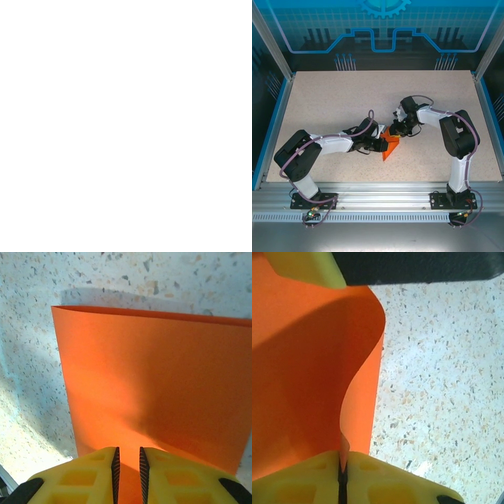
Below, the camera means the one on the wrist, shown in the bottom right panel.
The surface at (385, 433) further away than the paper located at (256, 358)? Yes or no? yes
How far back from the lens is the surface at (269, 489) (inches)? 2.5 inches
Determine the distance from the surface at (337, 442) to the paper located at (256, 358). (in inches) 2.2 inches
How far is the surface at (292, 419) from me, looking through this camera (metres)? 0.116 metres
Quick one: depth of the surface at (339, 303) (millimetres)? 128 millimetres
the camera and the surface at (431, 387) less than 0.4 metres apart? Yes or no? yes
